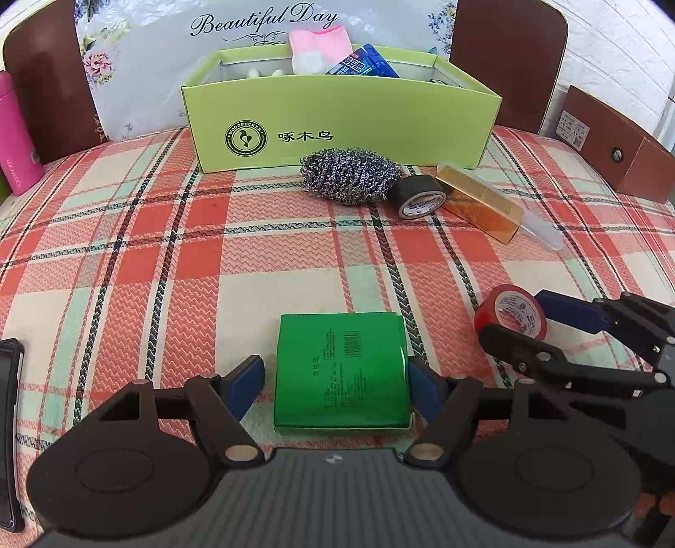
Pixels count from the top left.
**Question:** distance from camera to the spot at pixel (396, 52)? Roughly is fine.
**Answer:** 307 mm

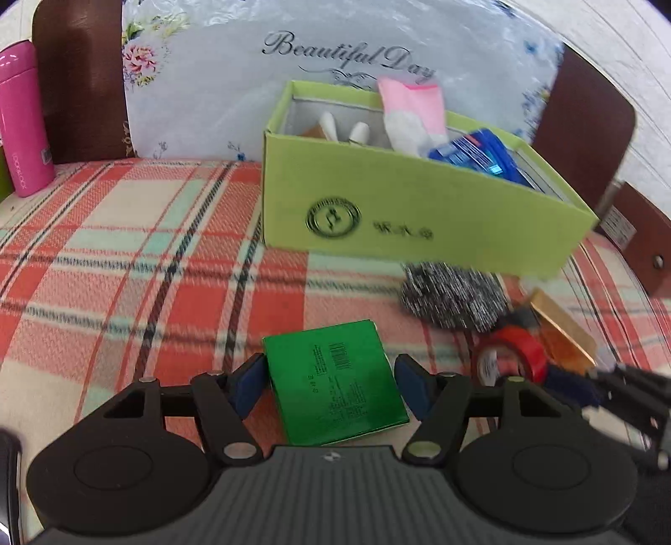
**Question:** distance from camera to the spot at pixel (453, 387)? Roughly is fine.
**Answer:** 89 mm

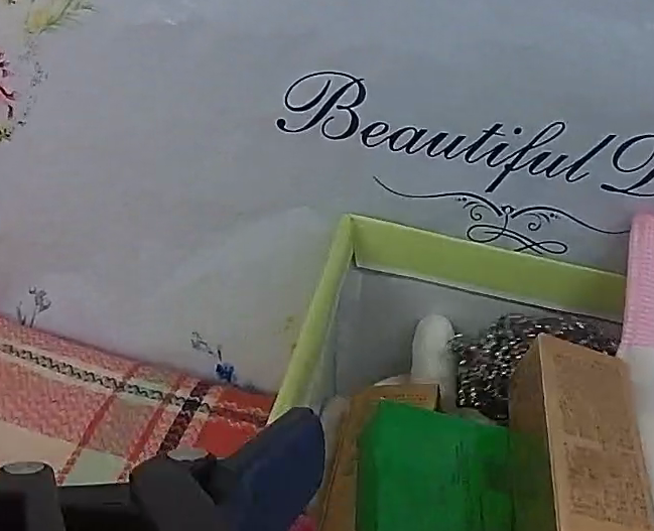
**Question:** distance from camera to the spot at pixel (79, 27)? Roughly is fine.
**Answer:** 260 mm

